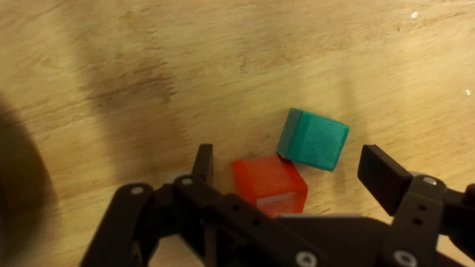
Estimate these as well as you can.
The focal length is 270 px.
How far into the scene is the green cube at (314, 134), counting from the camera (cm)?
17.4

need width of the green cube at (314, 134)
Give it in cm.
4.1

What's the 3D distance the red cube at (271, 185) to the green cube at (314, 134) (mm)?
43

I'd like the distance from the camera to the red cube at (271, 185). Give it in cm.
16.5

